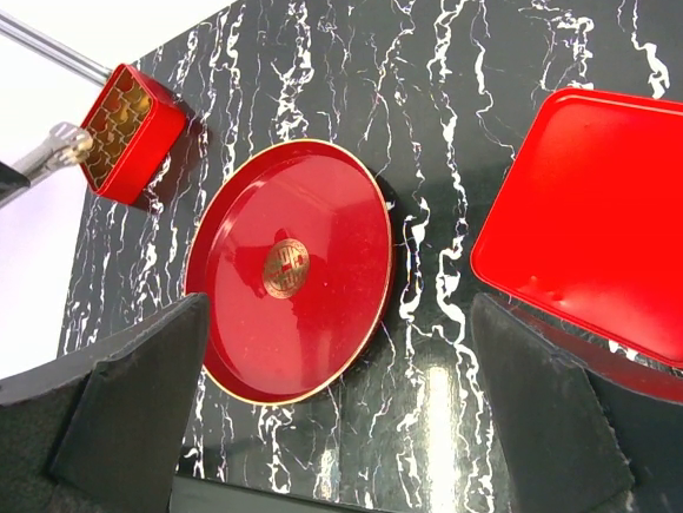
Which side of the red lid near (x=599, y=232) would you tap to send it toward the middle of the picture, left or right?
Right.
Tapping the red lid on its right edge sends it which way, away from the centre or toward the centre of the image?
Toward the centre.
